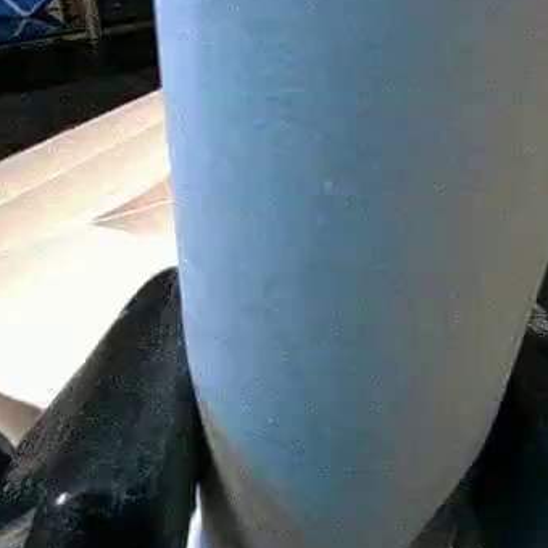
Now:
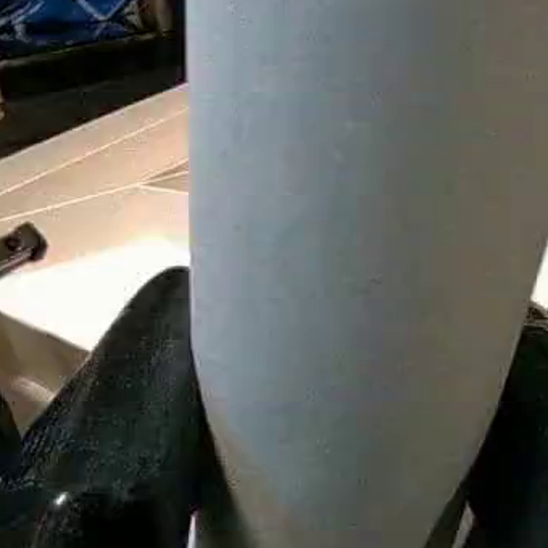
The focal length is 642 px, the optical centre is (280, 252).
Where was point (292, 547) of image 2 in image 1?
moved
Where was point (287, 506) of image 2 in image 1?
moved
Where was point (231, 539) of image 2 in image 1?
on the gripper
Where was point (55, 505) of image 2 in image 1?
on the gripper
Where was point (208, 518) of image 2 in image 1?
on the gripper
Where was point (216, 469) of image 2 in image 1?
on the gripper
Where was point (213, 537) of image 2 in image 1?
on the gripper
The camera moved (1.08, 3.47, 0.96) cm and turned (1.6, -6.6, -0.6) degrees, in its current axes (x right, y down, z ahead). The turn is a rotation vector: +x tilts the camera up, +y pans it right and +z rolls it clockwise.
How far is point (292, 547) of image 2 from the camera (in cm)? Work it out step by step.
Same point in image 1: it moved, so can't triangulate
Depth by eye: about 7.1 cm
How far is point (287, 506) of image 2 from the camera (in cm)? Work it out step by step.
Same point in image 1: it moved, so can't triangulate
Depth by eye: about 6.9 cm
